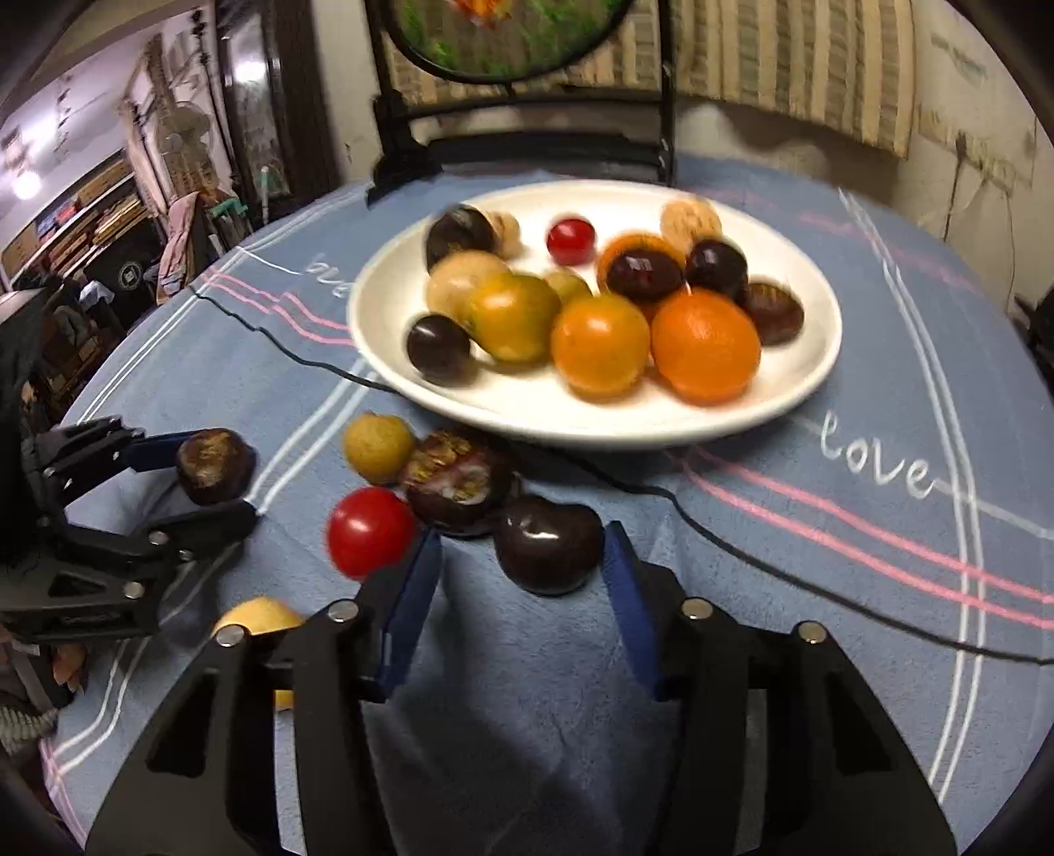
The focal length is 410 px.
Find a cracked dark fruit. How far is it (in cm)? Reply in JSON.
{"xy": [457, 484], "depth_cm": 12.7}
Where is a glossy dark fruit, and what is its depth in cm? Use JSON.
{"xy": [546, 542], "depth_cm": 10.7}
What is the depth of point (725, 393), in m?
0.136
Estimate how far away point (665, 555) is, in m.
0.113
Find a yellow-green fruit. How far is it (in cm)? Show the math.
Position in the image: (379, 446)
Opposite edges: (361, 477), (392, 415)
Size in pixels = √((392 − 361)² + (477 − 415)²) = 69 px
True size ≈ 2.6 cm
Distance from the camera = focal length × true size ÷ size in pixels = 410 × 2.6 ÷ 69 = 15.4 cm
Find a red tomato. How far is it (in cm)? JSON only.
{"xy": [369, 532], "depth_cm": 11.4}
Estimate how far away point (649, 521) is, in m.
0.125
